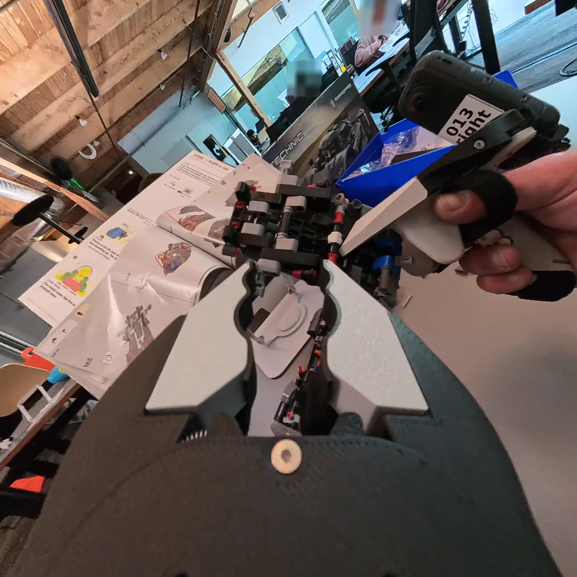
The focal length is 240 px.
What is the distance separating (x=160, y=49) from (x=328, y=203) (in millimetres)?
7175

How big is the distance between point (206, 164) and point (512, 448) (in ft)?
2.104

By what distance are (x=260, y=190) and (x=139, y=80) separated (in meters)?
6.769

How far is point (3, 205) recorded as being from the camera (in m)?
4.278

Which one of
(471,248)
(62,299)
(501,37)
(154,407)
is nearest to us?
(154,407)

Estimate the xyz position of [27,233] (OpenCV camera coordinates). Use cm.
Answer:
(-529.0, -111.3, 491.2)

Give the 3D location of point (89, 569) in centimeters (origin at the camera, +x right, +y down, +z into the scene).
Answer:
(-3.0, 4.3, 3.7)

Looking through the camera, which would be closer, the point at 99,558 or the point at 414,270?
the point at 99,558

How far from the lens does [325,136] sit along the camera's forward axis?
1.940ft

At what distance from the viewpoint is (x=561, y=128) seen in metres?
0.178

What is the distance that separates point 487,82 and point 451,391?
0.235 meters

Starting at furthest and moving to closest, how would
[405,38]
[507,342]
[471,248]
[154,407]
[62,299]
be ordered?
[405,38]
[62,299]
[507,342]
[471,248]
[154,407]

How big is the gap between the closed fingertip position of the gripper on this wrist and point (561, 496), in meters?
0.261

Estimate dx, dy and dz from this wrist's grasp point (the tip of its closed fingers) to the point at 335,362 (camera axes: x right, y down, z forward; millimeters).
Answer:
(14, 38, -78)

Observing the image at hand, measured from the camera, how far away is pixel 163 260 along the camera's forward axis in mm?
359

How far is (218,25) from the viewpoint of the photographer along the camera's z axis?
4.921 metres

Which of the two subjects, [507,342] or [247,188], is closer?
[247,188]

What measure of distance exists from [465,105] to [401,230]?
4.95 inches

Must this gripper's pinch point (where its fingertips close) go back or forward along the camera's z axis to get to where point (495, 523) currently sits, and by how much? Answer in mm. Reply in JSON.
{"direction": "back", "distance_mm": 108}

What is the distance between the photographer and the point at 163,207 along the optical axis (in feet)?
1.562

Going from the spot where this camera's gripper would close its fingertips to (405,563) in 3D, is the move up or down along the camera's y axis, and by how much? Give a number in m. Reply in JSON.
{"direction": "down", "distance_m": 0.058}

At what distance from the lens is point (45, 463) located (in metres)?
1.623

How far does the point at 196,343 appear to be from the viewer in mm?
80

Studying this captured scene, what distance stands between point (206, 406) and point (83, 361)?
1.286ft

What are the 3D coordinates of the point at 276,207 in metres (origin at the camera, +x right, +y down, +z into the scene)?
(-0.008, -0.056, 0.168)

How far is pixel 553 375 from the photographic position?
0.219 m

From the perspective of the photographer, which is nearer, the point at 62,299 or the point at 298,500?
the point at 298,500
